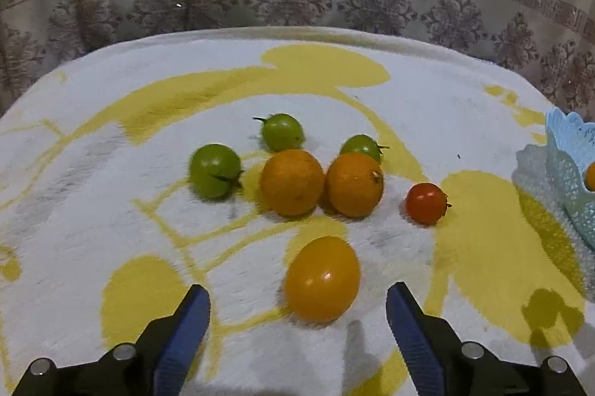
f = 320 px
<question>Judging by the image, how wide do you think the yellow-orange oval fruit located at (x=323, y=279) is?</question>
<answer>3.4 centimeters.</answer>
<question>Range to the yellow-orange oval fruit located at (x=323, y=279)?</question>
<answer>13.5 centimeters.</answer>
